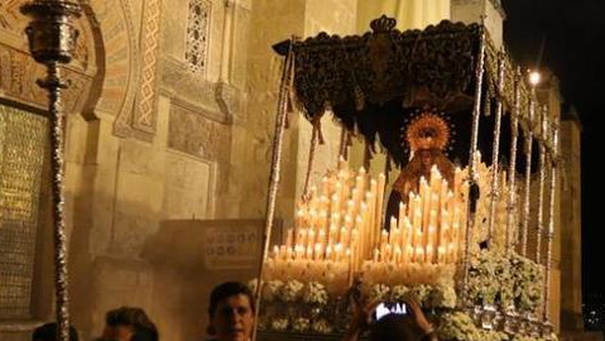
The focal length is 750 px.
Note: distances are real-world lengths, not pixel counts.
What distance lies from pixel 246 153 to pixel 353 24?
332 centimetres

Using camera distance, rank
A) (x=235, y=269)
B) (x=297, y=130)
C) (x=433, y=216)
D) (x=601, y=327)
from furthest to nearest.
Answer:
1. (x=601, y=327)
2. (x=297, y=130)
3. (x=235, y=269)
4. (x=433, y=216)

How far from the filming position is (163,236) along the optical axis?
11083 mm

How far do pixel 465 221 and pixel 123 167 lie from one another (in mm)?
5172

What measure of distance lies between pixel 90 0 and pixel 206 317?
4589 mm

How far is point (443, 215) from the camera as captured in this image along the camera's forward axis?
7727 millimetres

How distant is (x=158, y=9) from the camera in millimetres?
11280

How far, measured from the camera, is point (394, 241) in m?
7.72

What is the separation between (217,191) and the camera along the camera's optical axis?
40.8ft

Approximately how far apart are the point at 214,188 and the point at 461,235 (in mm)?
5712

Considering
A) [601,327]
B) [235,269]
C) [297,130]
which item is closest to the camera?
[235,269]

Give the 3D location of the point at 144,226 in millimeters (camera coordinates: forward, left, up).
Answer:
(10907, 2179, -786)

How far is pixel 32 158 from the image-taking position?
10.1 meters

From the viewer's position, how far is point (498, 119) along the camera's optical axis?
8.23 metres

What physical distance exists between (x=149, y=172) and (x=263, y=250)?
6.55 meters

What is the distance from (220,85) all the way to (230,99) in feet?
0.91

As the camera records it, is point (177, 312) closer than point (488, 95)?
No

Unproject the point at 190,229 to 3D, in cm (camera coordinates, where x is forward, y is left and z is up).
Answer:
(1099, 157, -83)

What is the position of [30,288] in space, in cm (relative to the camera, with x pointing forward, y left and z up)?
(988, 334, -147)

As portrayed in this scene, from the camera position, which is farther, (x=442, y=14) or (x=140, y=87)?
(x=442, y=14)

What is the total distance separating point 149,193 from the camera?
11004mm

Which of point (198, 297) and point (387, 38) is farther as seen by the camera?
point (198, 297)

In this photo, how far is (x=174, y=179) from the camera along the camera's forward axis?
11658 millimetres
